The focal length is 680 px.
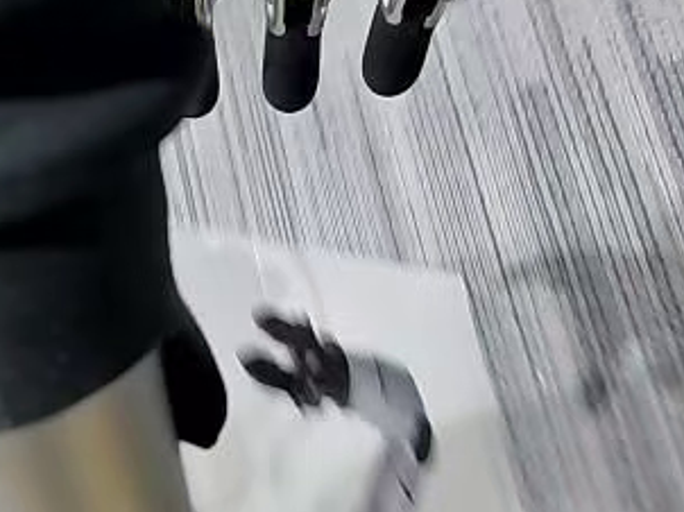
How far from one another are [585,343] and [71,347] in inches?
21.42

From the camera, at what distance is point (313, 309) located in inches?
14.27

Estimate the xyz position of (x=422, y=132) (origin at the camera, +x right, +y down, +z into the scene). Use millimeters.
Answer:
(73, -114, 634)

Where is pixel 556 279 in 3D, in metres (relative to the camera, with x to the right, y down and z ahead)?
(0.167, 0.017, 0.570)

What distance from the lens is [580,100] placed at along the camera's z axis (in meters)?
0.57

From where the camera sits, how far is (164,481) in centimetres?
6.9

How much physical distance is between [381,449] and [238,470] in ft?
0.40

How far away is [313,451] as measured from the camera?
32.1cm

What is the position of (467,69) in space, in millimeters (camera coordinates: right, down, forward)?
(110, -167, 616)

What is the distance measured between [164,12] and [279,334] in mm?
281

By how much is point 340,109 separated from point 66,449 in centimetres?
63.6

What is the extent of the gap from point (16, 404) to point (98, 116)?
0.083 ft

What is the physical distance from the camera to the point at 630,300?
1.791 feet

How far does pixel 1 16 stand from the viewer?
42 millimetres

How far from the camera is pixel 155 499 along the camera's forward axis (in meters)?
0.07

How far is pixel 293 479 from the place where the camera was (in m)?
0.30

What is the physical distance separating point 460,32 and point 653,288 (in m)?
0.27

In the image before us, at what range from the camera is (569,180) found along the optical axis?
57.0cm
